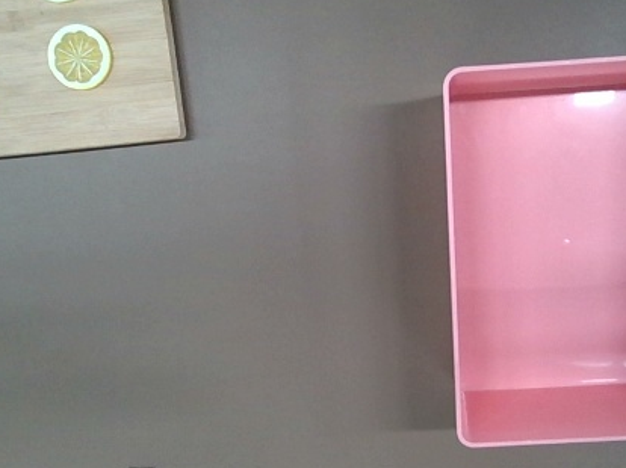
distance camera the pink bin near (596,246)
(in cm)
55.1 cm
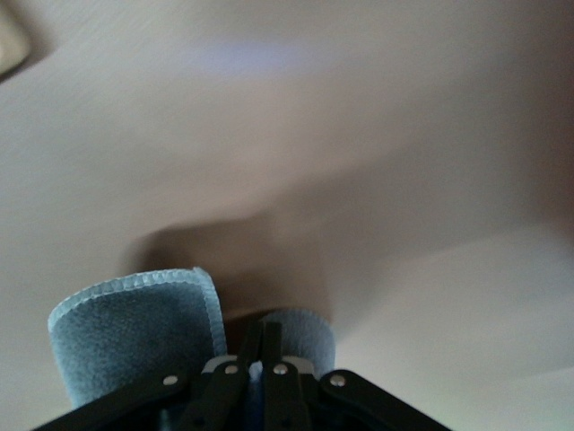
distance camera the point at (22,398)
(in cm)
25.1 cm
